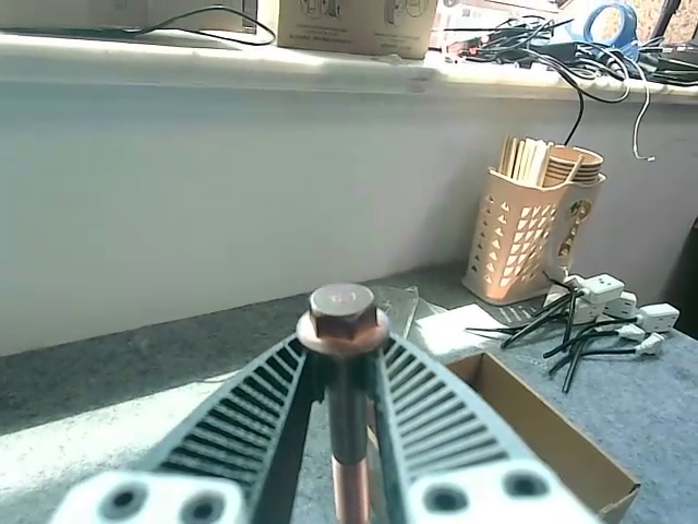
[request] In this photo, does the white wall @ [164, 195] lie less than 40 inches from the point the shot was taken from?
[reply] yes
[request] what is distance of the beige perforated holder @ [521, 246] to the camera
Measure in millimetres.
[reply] about 604 millimetres
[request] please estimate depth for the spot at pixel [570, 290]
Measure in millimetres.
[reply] about 625 millimetres
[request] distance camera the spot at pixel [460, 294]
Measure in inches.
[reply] about 25.4 inches
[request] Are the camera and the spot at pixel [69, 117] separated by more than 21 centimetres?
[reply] yes
